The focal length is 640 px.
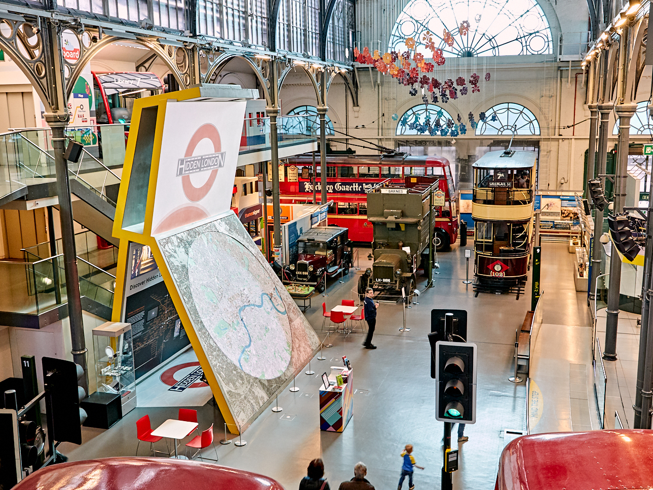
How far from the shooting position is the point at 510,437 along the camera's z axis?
10.4m

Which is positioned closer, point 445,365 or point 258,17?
point 445,365

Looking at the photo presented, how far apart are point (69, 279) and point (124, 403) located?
8.41 feet

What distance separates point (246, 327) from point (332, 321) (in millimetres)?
3861

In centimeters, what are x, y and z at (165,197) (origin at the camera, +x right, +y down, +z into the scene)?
(-275, -81, 1102)

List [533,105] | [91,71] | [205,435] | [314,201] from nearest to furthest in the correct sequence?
[205,435] < [91,71] < [314,201] < [533,105]

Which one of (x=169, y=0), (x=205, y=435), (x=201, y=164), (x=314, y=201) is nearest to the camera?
(x=205, y=435)

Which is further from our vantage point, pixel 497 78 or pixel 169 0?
pixel 497 78

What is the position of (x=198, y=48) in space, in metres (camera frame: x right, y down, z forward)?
(-3.52, -5.41, 17.72)

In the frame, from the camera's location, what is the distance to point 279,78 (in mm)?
23524

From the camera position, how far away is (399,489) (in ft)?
29.1

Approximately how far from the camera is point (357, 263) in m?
24.1

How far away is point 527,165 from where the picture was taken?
19.9 m

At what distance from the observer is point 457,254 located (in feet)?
84.0

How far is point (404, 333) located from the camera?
1598 cm

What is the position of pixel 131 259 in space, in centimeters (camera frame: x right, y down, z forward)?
(-346, 25, 1150)

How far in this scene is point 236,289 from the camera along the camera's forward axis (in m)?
12.3

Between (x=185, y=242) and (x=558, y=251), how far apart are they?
18.4 meters

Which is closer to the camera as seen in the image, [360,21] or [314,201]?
[314,201]

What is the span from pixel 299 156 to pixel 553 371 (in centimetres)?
2172

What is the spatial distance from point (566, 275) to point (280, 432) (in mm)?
13884

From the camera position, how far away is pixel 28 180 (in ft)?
37.8

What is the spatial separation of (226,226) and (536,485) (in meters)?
10.3
